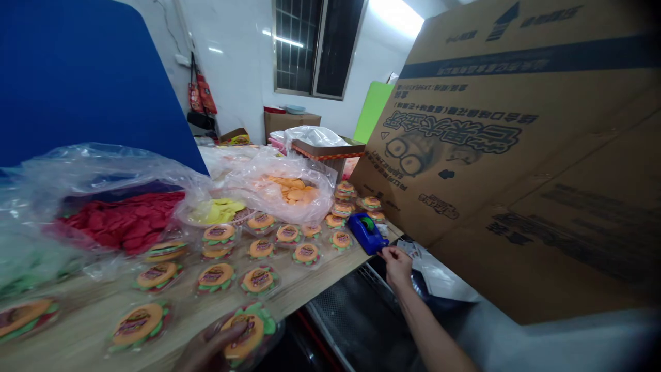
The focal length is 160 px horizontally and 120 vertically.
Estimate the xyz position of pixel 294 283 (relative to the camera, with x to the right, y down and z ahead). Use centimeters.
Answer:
(-6.5, 29.3, 36.8)

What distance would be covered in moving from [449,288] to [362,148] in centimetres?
80.3

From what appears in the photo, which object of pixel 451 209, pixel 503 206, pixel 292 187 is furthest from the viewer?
pixel 292 187

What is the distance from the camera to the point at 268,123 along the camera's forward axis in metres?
1.74

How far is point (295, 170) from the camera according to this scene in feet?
1.90

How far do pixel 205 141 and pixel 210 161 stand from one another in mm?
756

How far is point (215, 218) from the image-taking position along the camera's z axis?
19.35 inches

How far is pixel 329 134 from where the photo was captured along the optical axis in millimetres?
674

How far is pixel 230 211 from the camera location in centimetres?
53.6

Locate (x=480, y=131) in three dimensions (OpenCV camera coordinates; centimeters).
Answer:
(35.3, -16.1, 36.2)

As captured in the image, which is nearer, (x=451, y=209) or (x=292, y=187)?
(x=451, y=209)

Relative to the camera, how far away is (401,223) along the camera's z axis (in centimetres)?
57.6

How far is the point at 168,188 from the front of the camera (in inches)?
22.12

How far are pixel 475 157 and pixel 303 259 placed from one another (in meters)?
0.52

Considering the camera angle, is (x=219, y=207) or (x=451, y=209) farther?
(x=219, y=207)

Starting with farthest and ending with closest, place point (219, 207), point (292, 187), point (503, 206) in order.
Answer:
point (292, 187) > point (219, 207) > point (503, 206)

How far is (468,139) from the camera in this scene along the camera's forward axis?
38.2 centimetres

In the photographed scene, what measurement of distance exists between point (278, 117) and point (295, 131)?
126.8cm

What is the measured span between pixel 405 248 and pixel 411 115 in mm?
800

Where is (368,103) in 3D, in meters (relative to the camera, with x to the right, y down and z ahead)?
(0.258, -0.628, 0.926)

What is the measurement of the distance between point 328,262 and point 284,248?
0.13m

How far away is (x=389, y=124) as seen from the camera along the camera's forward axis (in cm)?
56.9
